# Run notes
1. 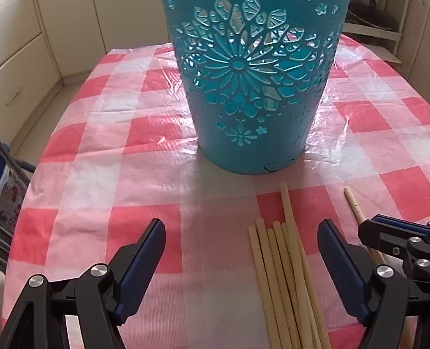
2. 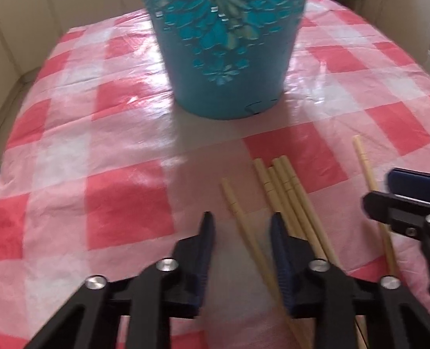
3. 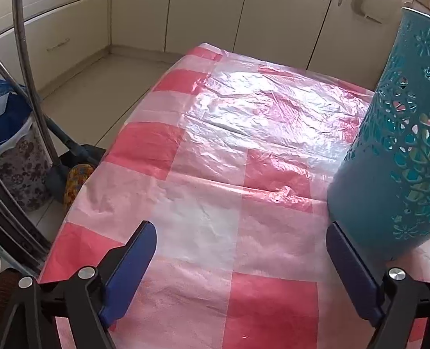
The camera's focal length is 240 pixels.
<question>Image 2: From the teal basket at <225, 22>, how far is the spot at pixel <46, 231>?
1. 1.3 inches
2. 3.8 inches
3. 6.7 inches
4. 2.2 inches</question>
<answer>3. 6.7 inches</answer>
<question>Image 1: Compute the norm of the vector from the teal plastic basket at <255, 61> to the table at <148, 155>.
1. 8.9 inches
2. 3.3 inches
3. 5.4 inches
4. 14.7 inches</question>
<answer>3. 5.4 inches</answer>
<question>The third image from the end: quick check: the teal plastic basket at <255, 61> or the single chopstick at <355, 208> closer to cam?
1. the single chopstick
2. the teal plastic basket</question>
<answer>2. the teal plastic basket</answer>
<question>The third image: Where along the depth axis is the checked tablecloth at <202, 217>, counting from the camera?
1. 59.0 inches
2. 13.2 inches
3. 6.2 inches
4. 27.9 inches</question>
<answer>3. 6.2 inches</answer>
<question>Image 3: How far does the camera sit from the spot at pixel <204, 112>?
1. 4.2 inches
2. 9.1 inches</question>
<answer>2. 9.1 inches</answer>
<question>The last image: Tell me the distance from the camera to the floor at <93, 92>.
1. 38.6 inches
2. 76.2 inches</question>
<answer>1. 38.6 inches</answer>
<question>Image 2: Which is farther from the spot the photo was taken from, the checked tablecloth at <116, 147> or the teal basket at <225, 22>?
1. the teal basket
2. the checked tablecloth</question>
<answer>2. the checked tablecloth</answer>
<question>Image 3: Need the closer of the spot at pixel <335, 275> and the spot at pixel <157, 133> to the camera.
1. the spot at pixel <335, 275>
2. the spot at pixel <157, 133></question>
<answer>1. the spot at pixel <335, 275></answer>
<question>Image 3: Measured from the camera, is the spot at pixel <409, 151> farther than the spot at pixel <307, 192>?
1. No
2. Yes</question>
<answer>1. No</answer>
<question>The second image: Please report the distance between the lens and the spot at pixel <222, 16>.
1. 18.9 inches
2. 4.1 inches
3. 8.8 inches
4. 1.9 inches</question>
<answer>2. 4.1 inches</answer>
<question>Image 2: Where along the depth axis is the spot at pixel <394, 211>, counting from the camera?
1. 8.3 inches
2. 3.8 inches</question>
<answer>2. 3.8 inches</answer>
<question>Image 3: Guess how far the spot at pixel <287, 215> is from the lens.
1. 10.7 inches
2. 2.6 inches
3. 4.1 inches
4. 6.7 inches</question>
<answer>4. 6.7 inches</answer>
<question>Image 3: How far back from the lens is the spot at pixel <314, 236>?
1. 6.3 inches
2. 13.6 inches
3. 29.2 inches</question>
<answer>1. 6.3 inches</answer>
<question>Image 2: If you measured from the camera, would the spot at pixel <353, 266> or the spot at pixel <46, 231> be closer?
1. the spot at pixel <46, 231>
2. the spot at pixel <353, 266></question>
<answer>2. the spot at pixel <353, 266></answer>
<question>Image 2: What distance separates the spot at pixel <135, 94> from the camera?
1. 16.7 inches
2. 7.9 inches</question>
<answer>2. 7.9 inches</answer>
